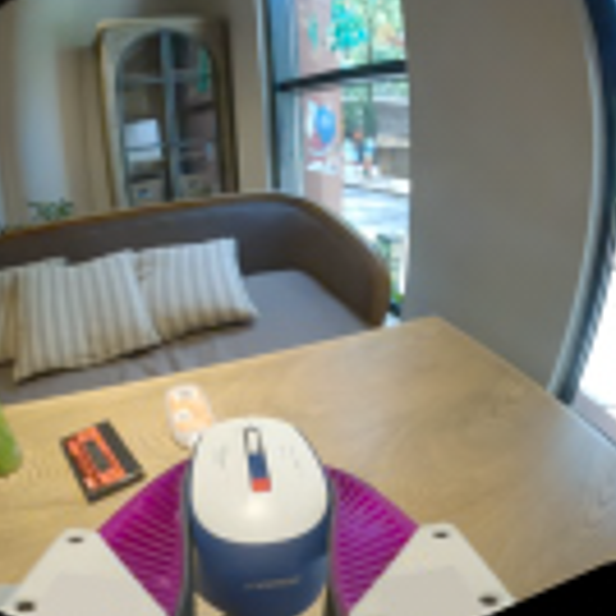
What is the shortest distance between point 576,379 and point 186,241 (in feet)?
4.647

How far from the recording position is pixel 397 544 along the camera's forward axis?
0.307ft

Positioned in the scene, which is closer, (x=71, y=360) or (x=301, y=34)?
(x=71, y=360)

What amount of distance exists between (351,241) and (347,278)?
0.398ft

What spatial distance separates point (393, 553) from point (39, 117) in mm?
2967

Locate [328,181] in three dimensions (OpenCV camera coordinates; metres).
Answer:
(0.125, -0.682, 2.109)

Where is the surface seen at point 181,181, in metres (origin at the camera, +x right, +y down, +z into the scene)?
(-0.795, -0.825, 2.421)

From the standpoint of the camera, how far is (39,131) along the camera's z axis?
2.059 metres

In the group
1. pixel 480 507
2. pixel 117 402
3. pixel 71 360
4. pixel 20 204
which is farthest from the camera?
pixel 20 204

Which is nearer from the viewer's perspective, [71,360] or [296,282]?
[71,360]

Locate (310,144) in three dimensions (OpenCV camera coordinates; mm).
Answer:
(35, -919, 2148)

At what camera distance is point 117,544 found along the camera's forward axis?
0.085 metres

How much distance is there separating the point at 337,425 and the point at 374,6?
1784 millimetres

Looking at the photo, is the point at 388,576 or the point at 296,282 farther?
the point at 296,282

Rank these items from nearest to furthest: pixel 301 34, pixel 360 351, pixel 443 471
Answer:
pixel 443 471
pixel 360 351
pixel 301 34

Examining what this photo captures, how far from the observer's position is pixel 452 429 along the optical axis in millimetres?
502

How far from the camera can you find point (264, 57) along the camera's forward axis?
203.4 centimetres

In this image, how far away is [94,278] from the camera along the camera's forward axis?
1.183 m

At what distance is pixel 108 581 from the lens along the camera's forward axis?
0.069m

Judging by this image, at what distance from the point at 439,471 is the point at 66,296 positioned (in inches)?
45.61

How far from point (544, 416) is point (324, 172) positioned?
1.861m

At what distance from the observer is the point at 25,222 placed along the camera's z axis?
2225 millimetres

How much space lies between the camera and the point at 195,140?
8.076 feet
